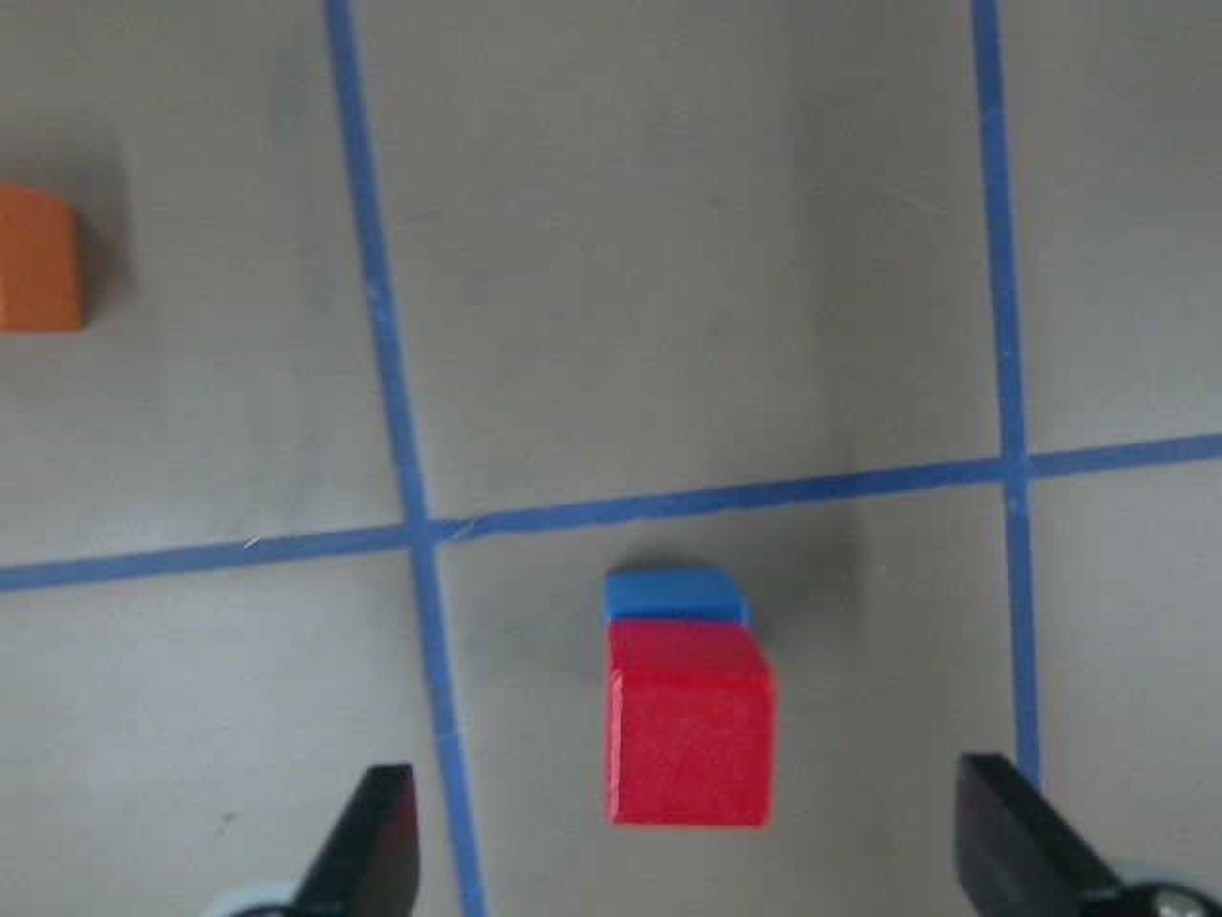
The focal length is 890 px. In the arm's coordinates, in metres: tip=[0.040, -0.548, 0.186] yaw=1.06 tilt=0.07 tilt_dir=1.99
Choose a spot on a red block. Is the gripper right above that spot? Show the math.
Red block: pixel (690, 682)
Going straight down, the gripper lands at: (633, 598)
Offset right in the picture ≈ 0.014 m
Offset up in the picture ≈ -0.014 m
Picture right, in the arm's axes = (cos(yaw), sin(yaw)) = (cos(1.06), sin(1.06)) = (0.489, 0.872)
Picture up, in the arm's axes = (-sin(yaw), cos(yaw)) = (-0.872, 0.489)
Move = offset right · picture right + offset up · picture up = 0.014 · (0.489, 0.872) + (-0.014) · (-0.872, 0.489) = (0.019, 0.005) m
Target = tip + move = (0.040, -0.548) + (0.019, 0.005) = (0.059, -0.543) m
Length of the move = √(0.019² + 0.005²) = 0.01965 m
Lined up (within 0.02 m)? 0.01965 < 0.02, so yes
